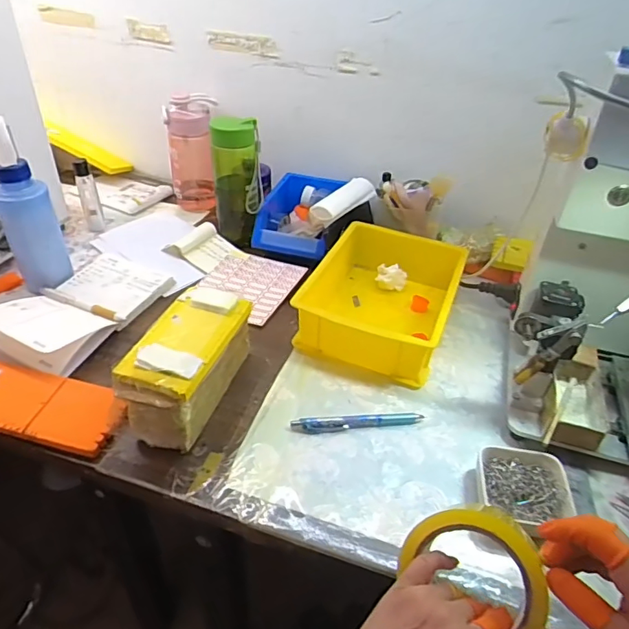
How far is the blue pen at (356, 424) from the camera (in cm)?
54.7
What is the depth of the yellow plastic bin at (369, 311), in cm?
67.0
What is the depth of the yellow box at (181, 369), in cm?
54.7
